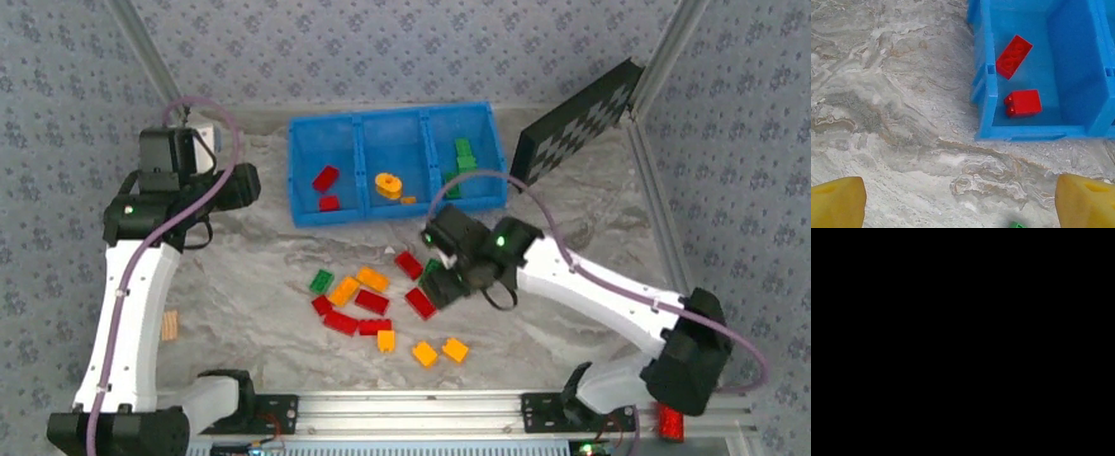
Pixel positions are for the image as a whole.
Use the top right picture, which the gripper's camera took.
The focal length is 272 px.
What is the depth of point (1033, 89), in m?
0.381
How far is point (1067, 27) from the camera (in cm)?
39.6
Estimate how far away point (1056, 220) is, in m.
0.360
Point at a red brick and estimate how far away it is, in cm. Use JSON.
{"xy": [1023, 103], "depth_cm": 37.3}
